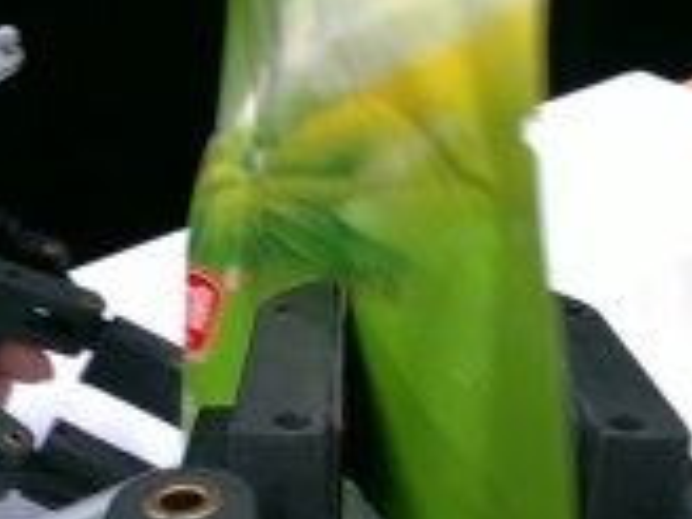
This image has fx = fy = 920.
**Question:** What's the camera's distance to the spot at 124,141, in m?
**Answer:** 0.927 m

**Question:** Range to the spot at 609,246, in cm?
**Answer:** 40.4 cm

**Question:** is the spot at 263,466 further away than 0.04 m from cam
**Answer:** yep

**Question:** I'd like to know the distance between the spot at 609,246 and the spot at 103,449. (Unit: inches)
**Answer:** 10.2 in

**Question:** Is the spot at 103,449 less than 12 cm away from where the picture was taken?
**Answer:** nope

